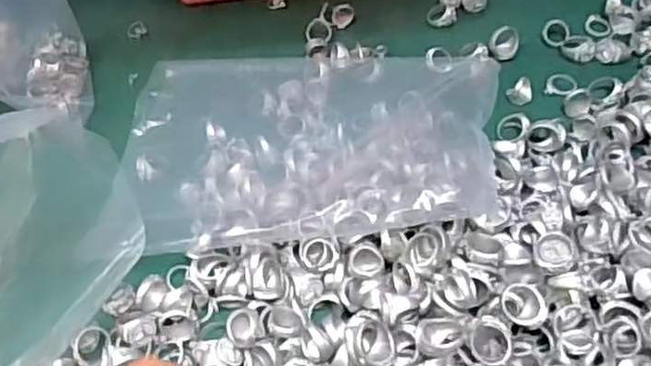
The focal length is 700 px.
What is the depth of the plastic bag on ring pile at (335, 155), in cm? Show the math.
Edge pixels: (123, 162), (488, 138)
Actual size ≈ 28.6 cm
Size in the image = √((488 - 123)² + (162 - 138)²) = 366 px
Depth = focal length × actual size / size in the image = 700 × 28.6 / 366 = 54.7 cm
